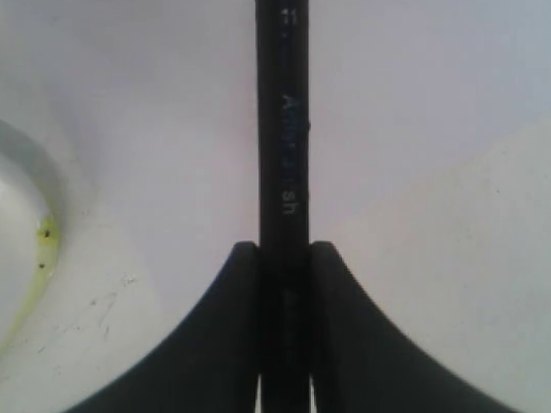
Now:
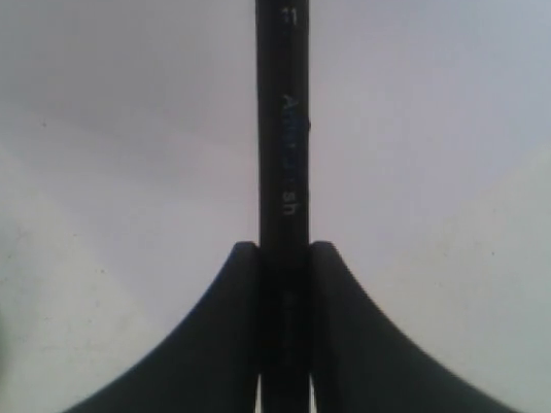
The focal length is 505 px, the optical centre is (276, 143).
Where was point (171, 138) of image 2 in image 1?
[229, 50]
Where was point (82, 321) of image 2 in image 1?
[137, 205]
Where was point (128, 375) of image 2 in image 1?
on the gripper
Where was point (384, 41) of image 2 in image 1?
out of view
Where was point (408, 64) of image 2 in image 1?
[446, 7]
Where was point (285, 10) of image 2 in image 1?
moved
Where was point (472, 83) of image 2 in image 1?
[501, 33]
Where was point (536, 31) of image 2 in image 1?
out of view
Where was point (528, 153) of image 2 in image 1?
[543, 104]
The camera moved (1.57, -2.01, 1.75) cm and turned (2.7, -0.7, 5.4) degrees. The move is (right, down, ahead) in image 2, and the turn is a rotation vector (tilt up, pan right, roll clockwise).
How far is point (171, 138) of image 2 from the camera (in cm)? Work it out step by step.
Same point in image 1: (229, 50)
Lens distortion: small
Corrected for the turn = (229, 50) rotated by (-2.7, 0.7, -5.4) degrees = (228, 79)
Disparity in y = 79 - 138 = -59 px
Pixels from centre = 79 - 143 = -64 px
Depth = (focal length * move down - pixels from centre * move ahead) / disparity = (505 * (-2.01) - (-64) * 1.75) / (-59) = (-1015.05 - (-112)) / (-59) = -903.05 / (-59) = 15.3 cm
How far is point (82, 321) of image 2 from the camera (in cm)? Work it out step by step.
Same point in image 1: (137, 205)
Lens distortion: small
Corrected for the turn = (137, 205) rotated by (-2.7, 0.7, -5.4) degrees = (150, 242)
Disparity in y = 242 - 321 = -79 px
Pixels from centre = 242 - 143 = 99 px
Depth = (focal length * move down - pixels from centre * move ahead) / disparity = (505 * (-2.01) - 99 * 1.75) / (-79) = (-1015.05 - 173.25) / (-79) = -1188.3 / (-79) = 15.0 cm
